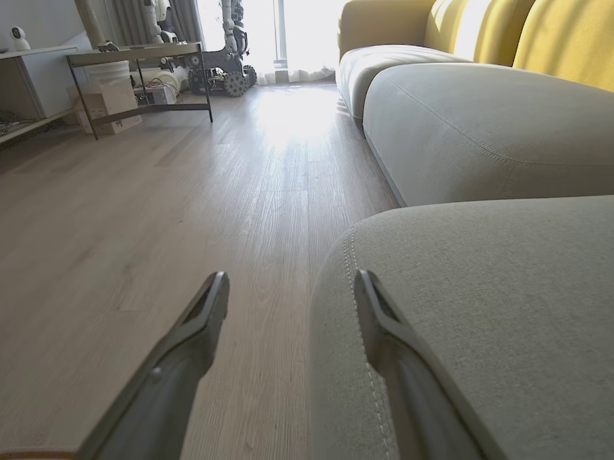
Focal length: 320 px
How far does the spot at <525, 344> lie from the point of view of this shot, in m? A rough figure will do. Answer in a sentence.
Measured from the camera, the spot at <525, 344> is 0.20 metres away.
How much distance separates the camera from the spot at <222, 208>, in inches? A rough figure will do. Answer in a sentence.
The range from the camera to the spot at <222, 208> is 44 inches.
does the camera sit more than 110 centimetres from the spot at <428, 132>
No.
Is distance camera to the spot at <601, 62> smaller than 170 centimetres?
Yes.
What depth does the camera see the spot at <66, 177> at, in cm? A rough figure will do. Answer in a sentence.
Along the camera's viewing axis, the spot at <66, 177> is 144 centimetres out.
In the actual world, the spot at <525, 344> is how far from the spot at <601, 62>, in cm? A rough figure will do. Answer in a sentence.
As the crow flies, the spot at <525, 344> to the spot at <601, 62> is 113 centimetres.
